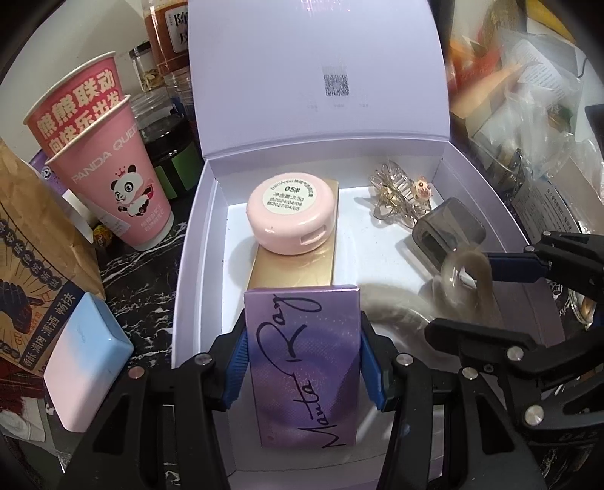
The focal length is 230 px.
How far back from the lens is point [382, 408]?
Approximately 0.065 m
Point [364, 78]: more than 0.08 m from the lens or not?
Yes
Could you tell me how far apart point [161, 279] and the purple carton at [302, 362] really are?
Approximately 0.148 m
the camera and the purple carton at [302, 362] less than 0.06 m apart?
No
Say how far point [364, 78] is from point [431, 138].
Approximately 0.082 m
